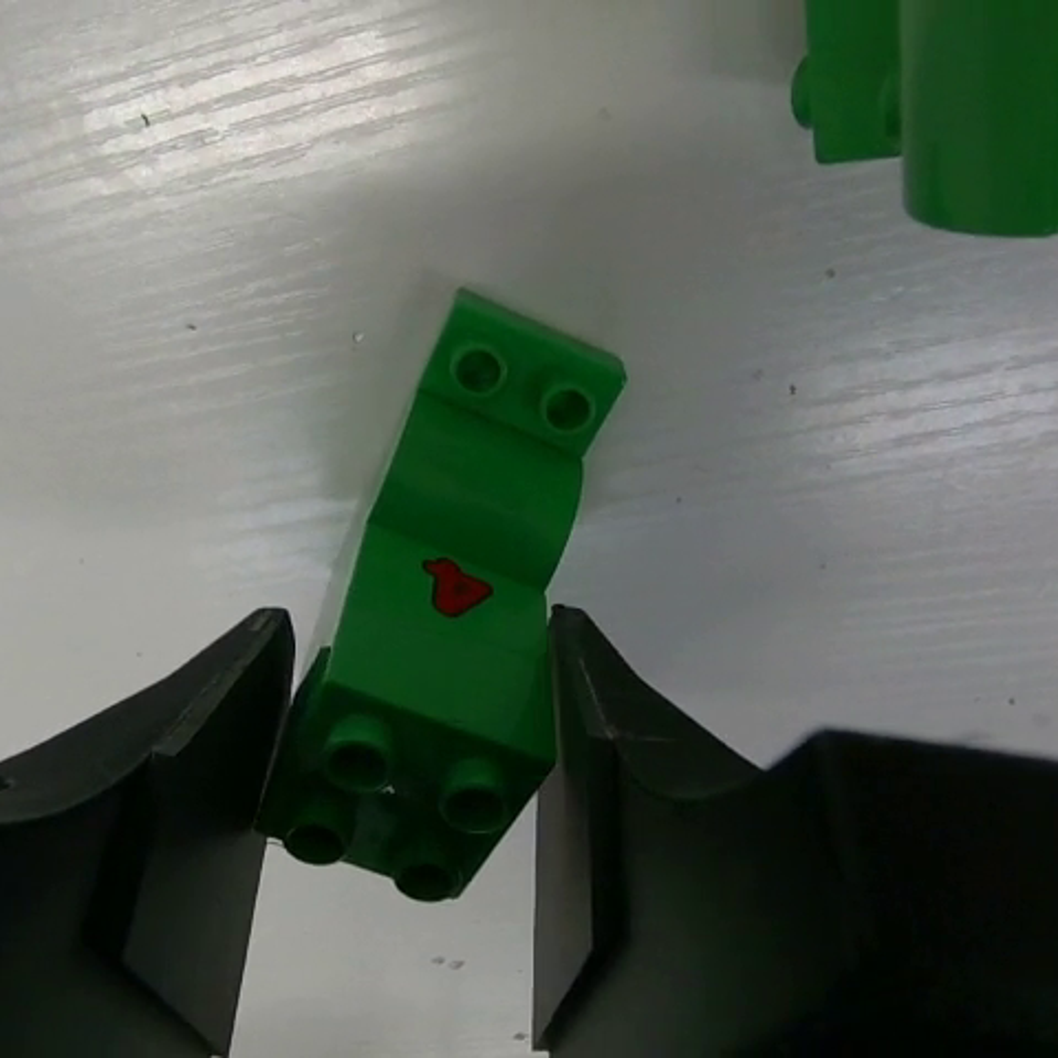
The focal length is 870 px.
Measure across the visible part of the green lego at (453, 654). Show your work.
Real size ~ 8.7 cm
Edge pixels: (369, 870), (576, 343)
Size in pixels = sqrt((576 - 369)**2 + (870 - 343)**2) = 566 px
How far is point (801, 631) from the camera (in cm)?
17.5
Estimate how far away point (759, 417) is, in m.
0.153
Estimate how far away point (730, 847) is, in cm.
4.5
